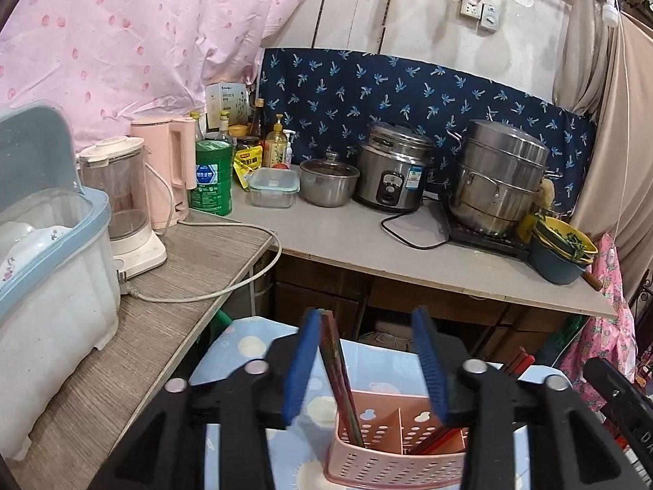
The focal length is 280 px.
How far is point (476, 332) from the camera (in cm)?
90.2
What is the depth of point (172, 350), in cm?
28.9
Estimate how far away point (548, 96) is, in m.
0.961
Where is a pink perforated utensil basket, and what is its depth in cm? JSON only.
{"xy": [396, 422], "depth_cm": 24.3}
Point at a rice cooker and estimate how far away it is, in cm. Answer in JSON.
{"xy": [396, 157], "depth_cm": 81.3}
